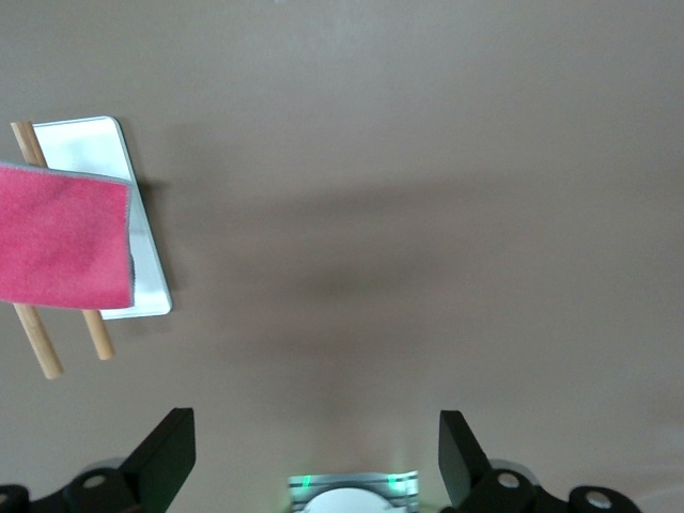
What's the distance from my viewpoint to the surface at <401, 18> (inches)?
~16.1 in.
Which is closer to where the photo was taken from, the surface at <181, 98> or the surface at <593, 393>?
The surface at <181, 98>.
is the surface at <480, 391> behind the surface at <155, 190> depth-wise
True or false?
True.
From the camera, how far is the surface at <556, 246> (inches)?
~19.1 in.
I'm wondering how far the surface at <155, 190> is from the surface at <480, 391>. [inches]
~19.0 in.
Camera-to-surface at <621, 36> range (inches)?
~16.1 in.
Please estimate how far the surface at <593, 393> lies from the surface at <181, 98>. [inches]
~24.8 in.
